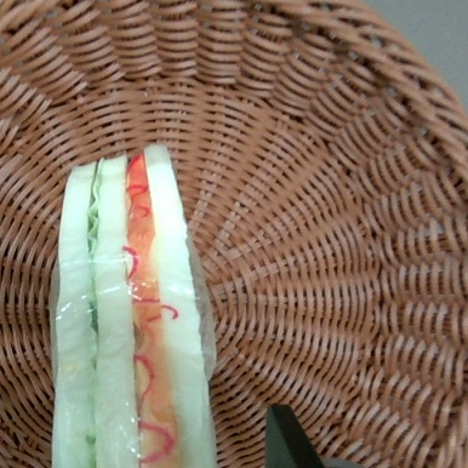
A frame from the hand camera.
Before grasping the basket at (338,182), what lateral and vertical alignment move is needed?
Answer:
Jog 9.8 centimeters to the right and 7.9 centimeters up.
how far do the fingers have to go forward to get to the basket at (338,182)
Answer:
Something like 8.2 centimeters.
